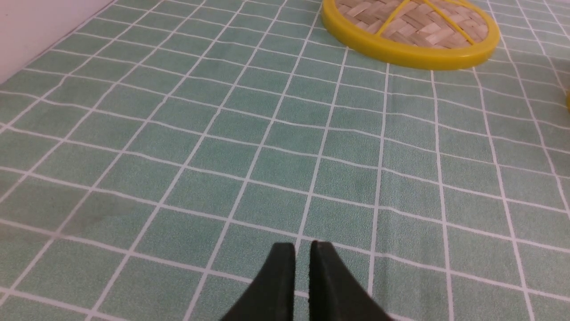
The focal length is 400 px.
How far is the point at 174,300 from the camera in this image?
8.51 inches

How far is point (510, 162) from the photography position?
33.0 centimetres

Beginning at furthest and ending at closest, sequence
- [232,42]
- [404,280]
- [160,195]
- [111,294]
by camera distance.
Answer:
1. [232,42]
2. [160,195]
3. [404,280]
4. [111,294]

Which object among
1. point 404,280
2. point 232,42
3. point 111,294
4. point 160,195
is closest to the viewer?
point 111,294

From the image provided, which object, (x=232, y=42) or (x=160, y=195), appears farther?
(x=232, y=42)

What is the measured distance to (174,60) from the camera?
396 mm

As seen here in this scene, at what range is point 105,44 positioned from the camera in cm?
40.5

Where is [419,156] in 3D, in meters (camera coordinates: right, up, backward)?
(0.107, 0.007, -0.326)

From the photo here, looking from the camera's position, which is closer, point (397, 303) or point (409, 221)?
point (397, 303)

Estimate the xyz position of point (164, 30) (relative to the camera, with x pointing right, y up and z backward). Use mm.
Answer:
(-133, 147, -440)

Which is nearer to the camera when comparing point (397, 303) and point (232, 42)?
point (397, 303)

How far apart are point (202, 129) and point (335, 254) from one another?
9.34 inches

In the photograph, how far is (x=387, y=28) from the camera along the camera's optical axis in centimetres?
43.9

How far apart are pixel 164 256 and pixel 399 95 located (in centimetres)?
26.4

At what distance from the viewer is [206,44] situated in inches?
16.73

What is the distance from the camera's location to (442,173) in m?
0.314

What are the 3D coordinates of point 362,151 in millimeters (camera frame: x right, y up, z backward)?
(61, 11, -322)

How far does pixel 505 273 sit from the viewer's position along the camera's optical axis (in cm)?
25.1

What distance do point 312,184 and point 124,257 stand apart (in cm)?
13.2

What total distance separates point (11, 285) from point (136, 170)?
0.329 feet

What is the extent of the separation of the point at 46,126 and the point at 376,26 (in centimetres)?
33.4

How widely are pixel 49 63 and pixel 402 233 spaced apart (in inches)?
13.42

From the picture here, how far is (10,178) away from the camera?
266 millimetres
